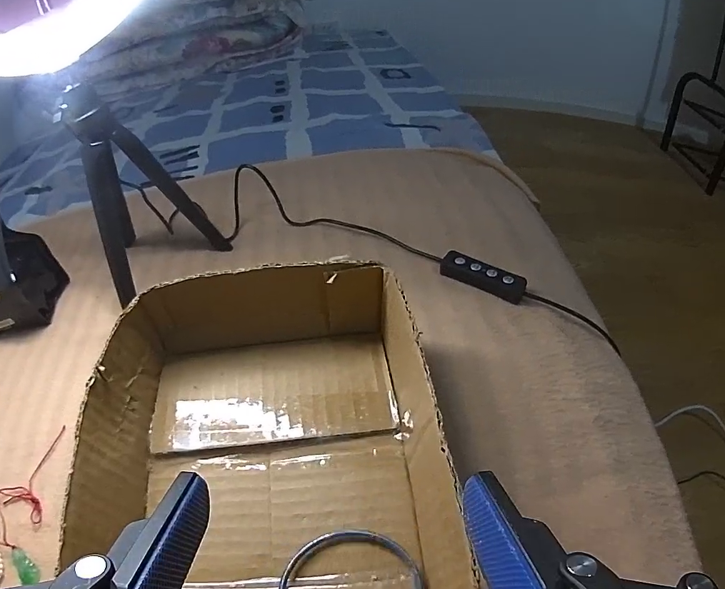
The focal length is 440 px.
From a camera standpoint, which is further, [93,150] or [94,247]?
[94,247]

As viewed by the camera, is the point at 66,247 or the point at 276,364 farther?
the point at 66,247

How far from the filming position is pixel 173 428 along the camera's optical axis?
245mm

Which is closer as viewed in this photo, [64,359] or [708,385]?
[64,359]

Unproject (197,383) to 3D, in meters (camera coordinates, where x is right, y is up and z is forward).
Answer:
(-0.109, -0.056, 0.271)

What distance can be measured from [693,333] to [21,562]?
3.564 feet

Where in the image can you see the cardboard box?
(437, 403)

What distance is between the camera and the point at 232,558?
190mm

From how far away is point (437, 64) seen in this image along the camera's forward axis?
1442 millimetres

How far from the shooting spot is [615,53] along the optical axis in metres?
1.367

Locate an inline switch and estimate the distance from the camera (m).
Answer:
(483, 273), 0.334 m

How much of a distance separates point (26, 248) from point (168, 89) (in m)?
0.733

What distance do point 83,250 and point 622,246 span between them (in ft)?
3.539

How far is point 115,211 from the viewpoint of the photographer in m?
0.297

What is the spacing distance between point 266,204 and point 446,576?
0.380m

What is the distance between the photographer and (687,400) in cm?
62.5

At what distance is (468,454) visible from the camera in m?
0.239

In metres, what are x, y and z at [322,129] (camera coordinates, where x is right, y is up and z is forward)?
(-0.054, 0.241, 0.606)

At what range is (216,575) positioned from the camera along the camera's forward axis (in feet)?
0.599
